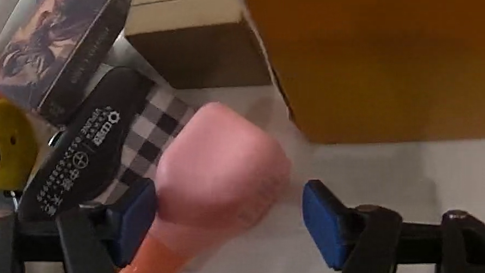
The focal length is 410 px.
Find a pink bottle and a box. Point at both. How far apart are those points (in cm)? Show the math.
Pink bottle: pixel (220, 175), depth ~ 15.5 cm
Box: pixel (187, 25), depth ~ 17.3 cm
Gap in the image plane ~ 6.2 cm
Depth gap = 17.3 - 15.5 = 1.8 cm
Straight-line distance = sqrt(gap in the image plane**2 + depth gap**2) = sqrt(6.2**2 + 1.8**2) = 6.5 cm
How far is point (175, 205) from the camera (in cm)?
15.7
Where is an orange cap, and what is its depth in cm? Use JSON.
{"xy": [157, 264], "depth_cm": 15.8}
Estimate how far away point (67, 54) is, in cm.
19.6
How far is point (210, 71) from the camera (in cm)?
20.6
